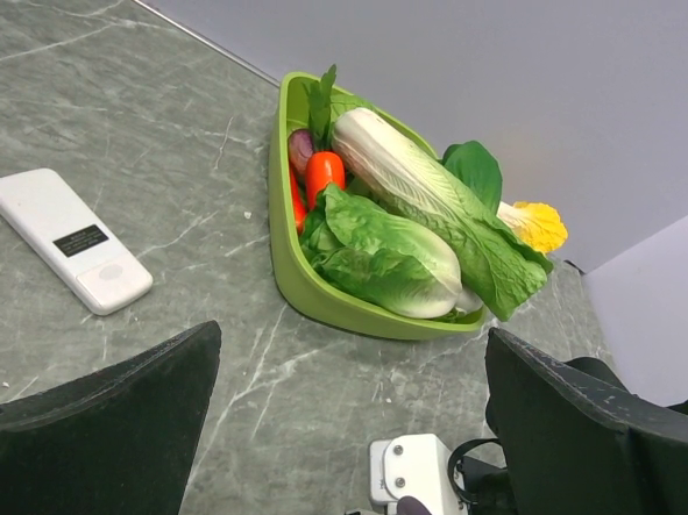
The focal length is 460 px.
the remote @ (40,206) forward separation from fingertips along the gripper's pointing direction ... 0.189 metres
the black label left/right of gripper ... left
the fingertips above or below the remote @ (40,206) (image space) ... below
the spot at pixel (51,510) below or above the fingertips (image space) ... below
